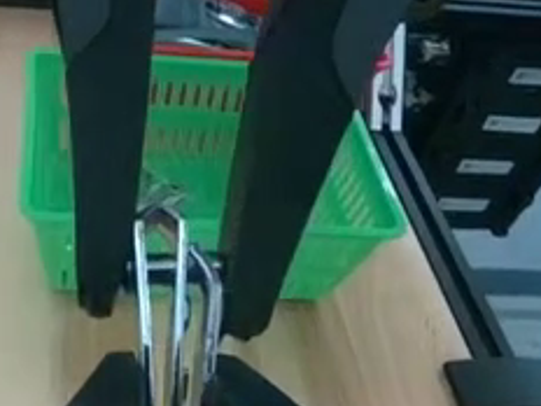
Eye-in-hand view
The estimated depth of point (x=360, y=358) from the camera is 34 centimetres.
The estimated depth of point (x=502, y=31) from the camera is 57 centimetres.
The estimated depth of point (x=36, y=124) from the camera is 31 centimetres.
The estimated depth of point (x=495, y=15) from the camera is 56 centimetres.
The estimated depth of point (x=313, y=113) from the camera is 11 centimetres.
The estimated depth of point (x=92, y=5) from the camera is 10 centimetres.
